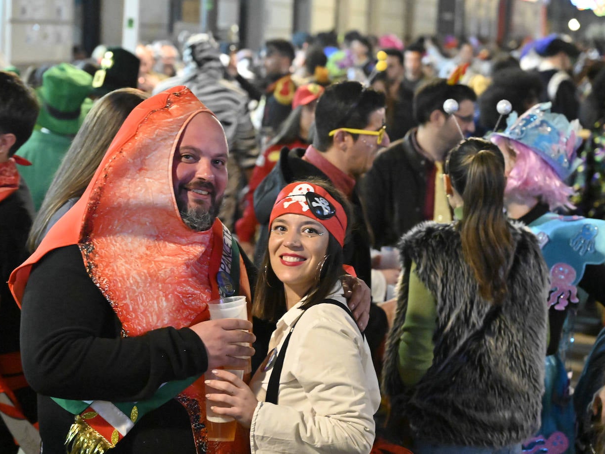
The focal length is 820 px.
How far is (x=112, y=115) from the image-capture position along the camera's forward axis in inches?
97.5

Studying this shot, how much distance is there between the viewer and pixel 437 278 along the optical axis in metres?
2.97

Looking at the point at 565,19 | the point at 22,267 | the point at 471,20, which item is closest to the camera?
the point at 22,267

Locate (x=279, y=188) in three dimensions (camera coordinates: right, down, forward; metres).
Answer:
(-0.09, -0.16, 3.35)

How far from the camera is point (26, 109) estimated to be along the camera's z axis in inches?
115

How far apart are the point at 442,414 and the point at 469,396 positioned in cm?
12

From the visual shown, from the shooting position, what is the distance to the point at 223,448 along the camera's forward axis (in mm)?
2046

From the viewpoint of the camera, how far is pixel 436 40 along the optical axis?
19.2 metres

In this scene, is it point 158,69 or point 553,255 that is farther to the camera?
point 158,69

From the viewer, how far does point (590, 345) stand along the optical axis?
6387mm

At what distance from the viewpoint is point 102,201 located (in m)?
1.96

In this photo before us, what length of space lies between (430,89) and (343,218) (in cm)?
267

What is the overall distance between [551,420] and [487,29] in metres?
34.9

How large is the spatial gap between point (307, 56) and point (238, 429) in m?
9.46

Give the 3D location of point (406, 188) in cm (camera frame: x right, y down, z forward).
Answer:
(59, -22, 466)

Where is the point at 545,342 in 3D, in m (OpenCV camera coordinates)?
(0.90, 0.43, 3.08)

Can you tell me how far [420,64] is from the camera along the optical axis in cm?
1203

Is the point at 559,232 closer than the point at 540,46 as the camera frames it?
Yes

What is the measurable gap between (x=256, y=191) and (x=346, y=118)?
0.52m

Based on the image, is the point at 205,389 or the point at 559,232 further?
the point at 559,232

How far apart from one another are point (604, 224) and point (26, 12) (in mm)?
8891

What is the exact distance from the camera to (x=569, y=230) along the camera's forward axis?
3494 millimetres

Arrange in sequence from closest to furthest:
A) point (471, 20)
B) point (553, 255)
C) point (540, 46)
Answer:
point (553, 255) < point (540, 46) < point (471, 20)
